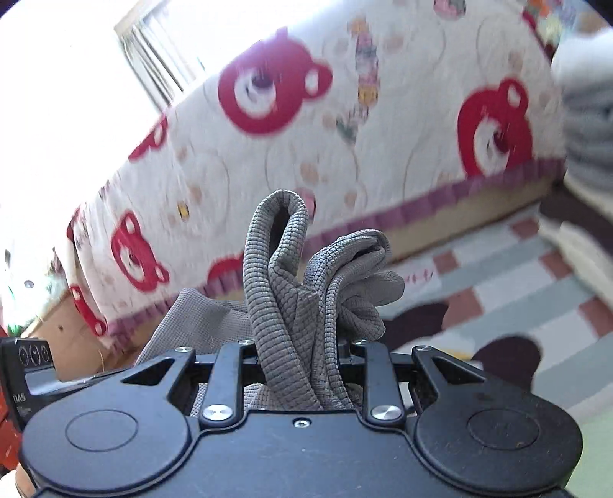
Prompt: What's the extra depth of the point at 108,253 beyond the point at 218,136 (centimetres)?
Response: 21.6 cm.

Prompt: How far does the camera sit from the point at 152,229 (centimetres)?
Response: 68.6 cm.

Prompt: If you stretched a string from the point at 408,216 straight to the point at 108,253, how long would it be (centimetres)?
Response: 86.8 cm.

Prompt: Please tell me the depth of the point at 472,60 as seen from the camera. Use centimetres.
Response: 35.6 cm.

